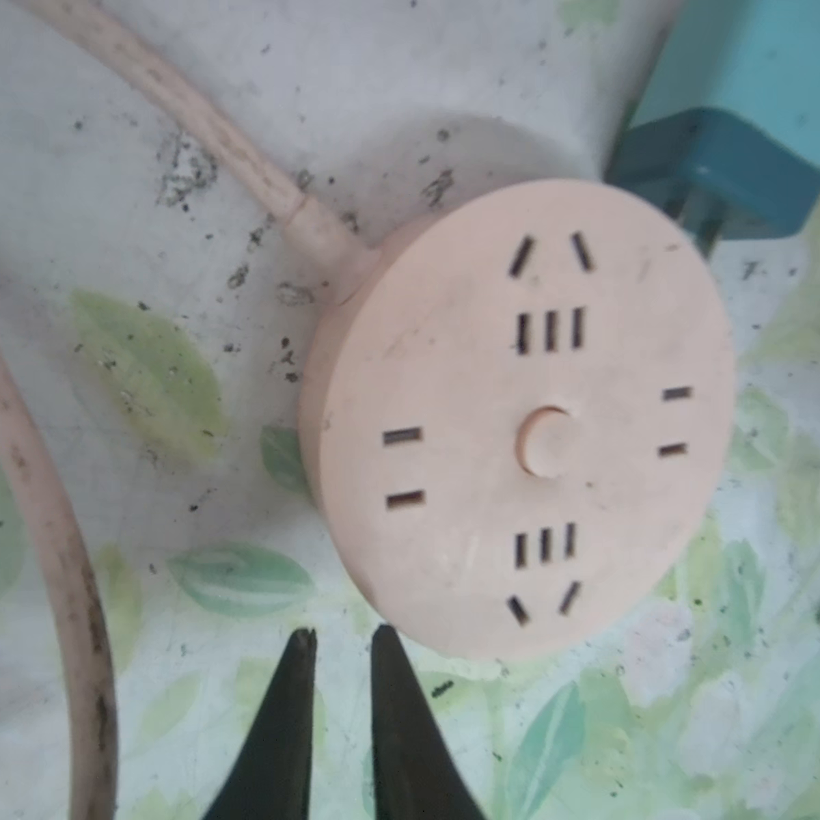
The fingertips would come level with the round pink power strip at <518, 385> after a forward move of 23 mm.
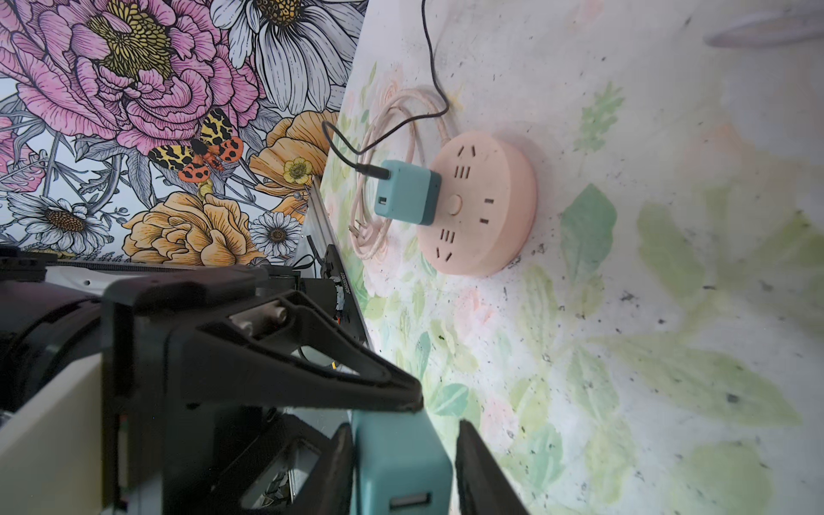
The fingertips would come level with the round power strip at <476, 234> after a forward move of 130 mm.
